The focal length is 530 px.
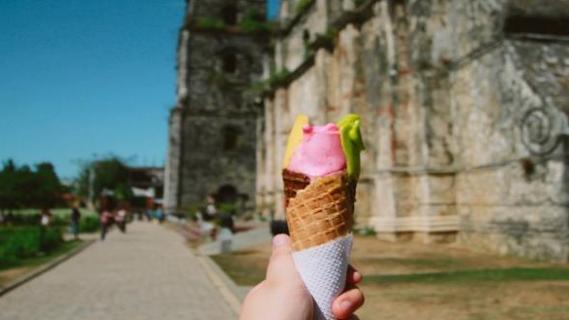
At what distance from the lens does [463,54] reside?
477 inches

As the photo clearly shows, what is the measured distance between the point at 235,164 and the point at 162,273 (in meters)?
21.3

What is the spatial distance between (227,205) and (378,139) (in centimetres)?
1540

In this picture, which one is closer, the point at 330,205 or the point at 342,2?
the point at 330,205

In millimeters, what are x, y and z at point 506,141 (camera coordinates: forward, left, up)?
(10301, -4486, 374)

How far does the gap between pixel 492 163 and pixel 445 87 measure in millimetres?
2795

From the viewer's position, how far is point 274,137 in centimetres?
2513

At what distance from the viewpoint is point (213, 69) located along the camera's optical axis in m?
32.6

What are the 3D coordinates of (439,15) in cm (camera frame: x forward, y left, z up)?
(1319, -402, 376)

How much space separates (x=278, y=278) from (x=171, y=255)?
14.0 meters

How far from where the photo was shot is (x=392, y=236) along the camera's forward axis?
13194mm

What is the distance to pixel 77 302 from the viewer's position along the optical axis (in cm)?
791

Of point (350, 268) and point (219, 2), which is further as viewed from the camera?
point (219, 2)

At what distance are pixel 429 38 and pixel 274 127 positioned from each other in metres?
13.3

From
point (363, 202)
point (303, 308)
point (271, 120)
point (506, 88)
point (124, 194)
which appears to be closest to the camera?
point (303, 308)

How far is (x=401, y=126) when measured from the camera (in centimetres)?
1356

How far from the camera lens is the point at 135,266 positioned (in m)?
12.4

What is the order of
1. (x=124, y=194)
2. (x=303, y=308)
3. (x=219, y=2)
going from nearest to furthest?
(x=303, y=308) → (x=219, y=2) → (x=124, y=194)

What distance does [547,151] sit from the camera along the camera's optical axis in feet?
29.2

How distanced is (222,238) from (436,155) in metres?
6.19

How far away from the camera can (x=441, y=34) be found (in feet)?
43.3

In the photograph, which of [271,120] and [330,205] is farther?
[271,120]

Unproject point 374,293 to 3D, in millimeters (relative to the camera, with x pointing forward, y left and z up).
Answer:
(7027, -1215, -1770)
